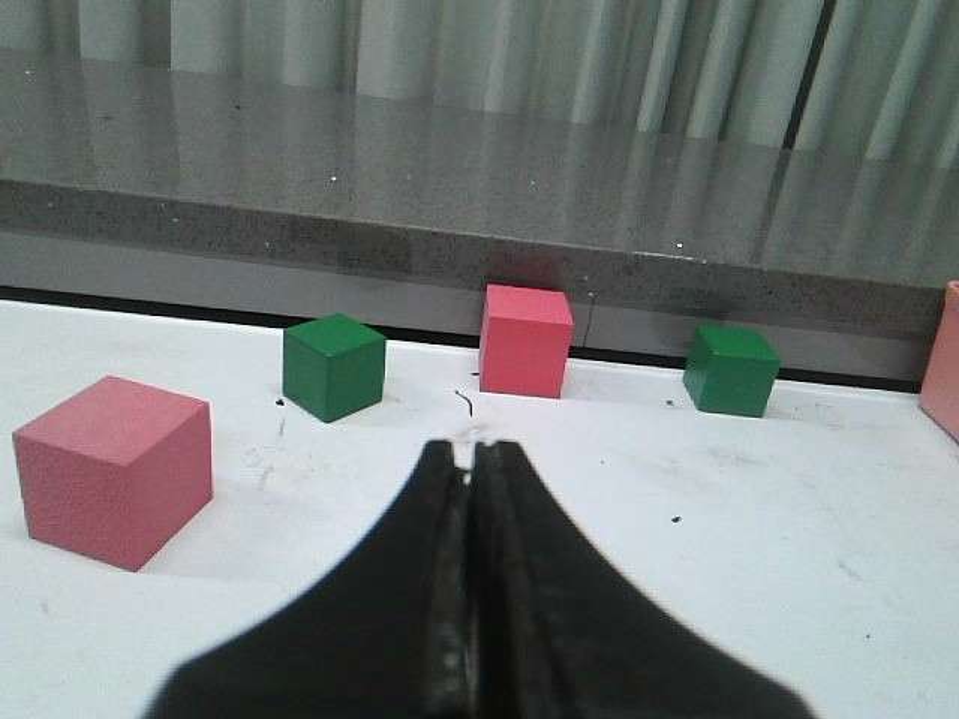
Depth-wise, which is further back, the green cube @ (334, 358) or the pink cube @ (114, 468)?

The green cube.

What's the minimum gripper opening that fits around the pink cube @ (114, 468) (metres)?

0.094 meters.

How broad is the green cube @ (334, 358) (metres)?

0.064 meters.

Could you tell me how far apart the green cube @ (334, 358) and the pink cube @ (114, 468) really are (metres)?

0.156 meters.

